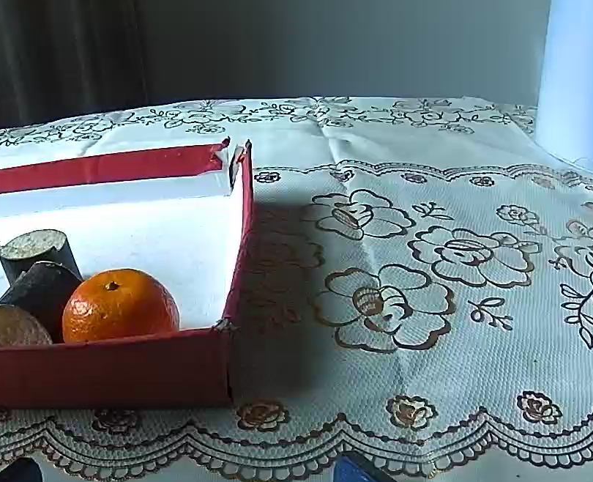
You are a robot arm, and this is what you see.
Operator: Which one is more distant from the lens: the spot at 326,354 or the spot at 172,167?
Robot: the spot at 172,167
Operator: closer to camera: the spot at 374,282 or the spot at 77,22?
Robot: the spot at 374,282
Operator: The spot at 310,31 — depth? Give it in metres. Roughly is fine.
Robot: 1.10 m
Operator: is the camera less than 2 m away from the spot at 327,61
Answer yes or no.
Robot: yes
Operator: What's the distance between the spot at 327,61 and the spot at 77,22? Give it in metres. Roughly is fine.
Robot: 0.54 m
